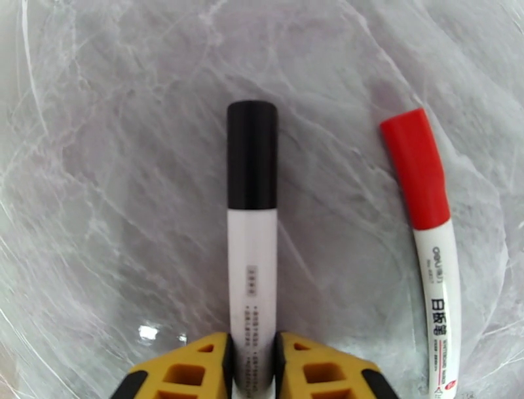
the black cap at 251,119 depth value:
73 millimeters
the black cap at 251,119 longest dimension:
30 millimeters
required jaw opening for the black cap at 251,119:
14 millimeters
